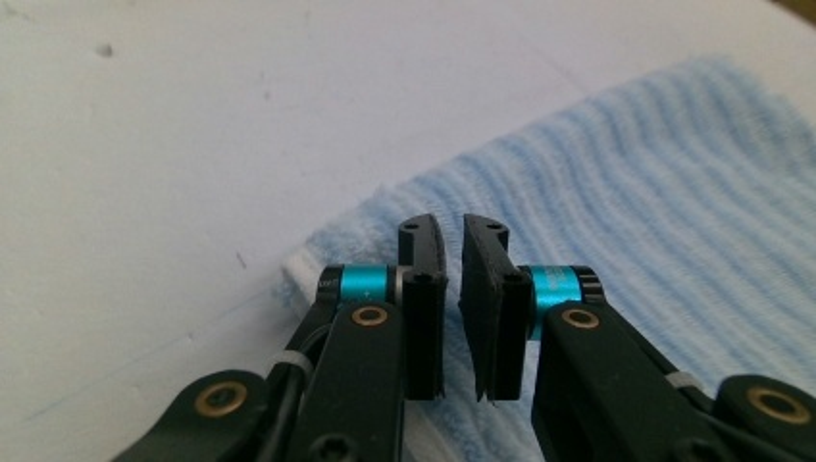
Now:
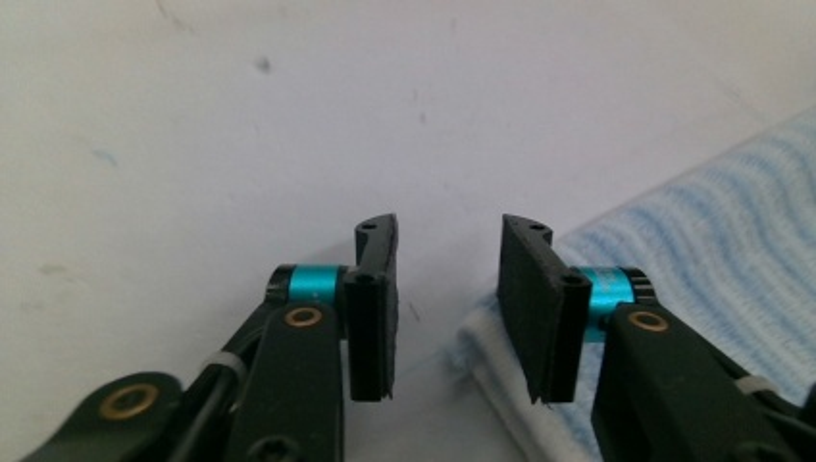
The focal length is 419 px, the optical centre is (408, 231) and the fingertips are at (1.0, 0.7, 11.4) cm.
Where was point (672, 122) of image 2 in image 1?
[506, 92]
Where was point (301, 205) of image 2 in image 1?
[135, 174]
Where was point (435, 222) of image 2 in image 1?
[270, 184]
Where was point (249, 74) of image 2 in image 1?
[89, 59]
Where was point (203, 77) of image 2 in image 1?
[37, 62]
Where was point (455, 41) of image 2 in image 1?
[306, 30]
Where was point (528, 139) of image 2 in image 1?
[370, 112]
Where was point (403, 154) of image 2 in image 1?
[244, 128]
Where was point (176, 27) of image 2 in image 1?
[8, 15]
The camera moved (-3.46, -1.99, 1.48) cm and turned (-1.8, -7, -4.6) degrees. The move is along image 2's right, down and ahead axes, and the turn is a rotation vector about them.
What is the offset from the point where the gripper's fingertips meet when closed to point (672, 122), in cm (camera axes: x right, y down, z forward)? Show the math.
Same point in image 1: (506, 92)
Lens distortion: small
Without the rotation = (506, 92) rotated by (1.8, 7, 4.6) degrees = (575, 82)
Parallax in x = 575 - 672 = -97 px
Pixels from centre = 575 - 408 = 167 px
Depth = (focal length * move right - pixels from centre * move ahead) / parallax = (419 * (-3.46) - 167 * 1.48) / (-97) = (-1449.74 - 247.16) / (-97) = -1696.9 / (-97) = 17.5 cm
Right of the camera ≈ 11.2 cm
Down from the camera ≈ -4.6 cm
Offset = (right, down, depth) - fingertips = (11.2, -4.6, 17.5) - (1.0, 0.7, 11.4) = (10.2, -5.3, 6.1) cm
Would closing now pinch that exact spot? no
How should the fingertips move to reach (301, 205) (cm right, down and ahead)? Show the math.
Same point in image 1: (135, 174)
Lens distortion: small
Without the rotation = (135, 174) rotated by (1.8, 7, 4.6) degrees = (207, 146)
Parallax in x = 207 - 301 = -94 px
Pixels from centre = 207 - 408 = -201 px
Depth = (focal length * move right - pixels from centre * move ahead) / parallax = (419 * (-3.46) - (-201) * 1.48) / (-94) = (-1449.74 - (-297.48)) / (-94) = -1152.26 / (-94) = 12.3 cm
Right of the camera = (x - centre x) * depth / focal length = (301 - 408) * 12.3 / 419 = -3.1 cm
Down from the camera = (y - centre y) * depth / focal length = (205 - 231) * 12.3 / 419 = -0.8 cm
Offset = (right, down, depth) - fingertips = (-3.1, -0.8, 12.3) - (1.0, 0.7, 11.4) = (-4.1, -1.5, 0.9) cm
Would closing now pinch that exact spot? maybe
